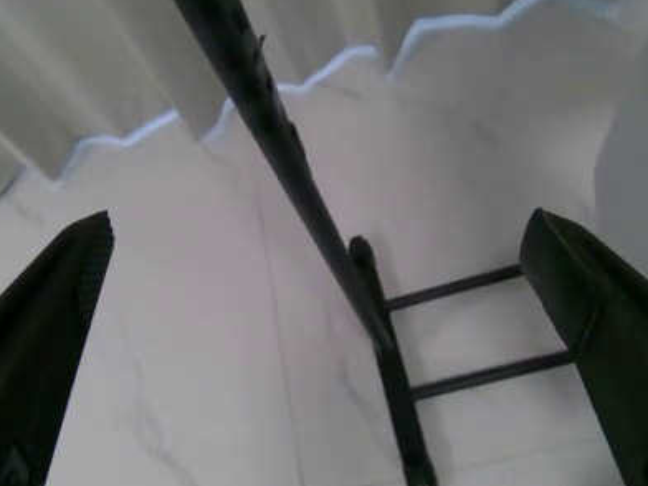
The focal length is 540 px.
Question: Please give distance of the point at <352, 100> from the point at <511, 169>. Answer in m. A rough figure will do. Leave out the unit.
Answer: 0.34

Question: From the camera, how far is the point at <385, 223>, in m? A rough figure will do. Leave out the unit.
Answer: 0.92

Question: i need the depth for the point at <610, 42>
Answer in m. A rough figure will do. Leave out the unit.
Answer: 0.99

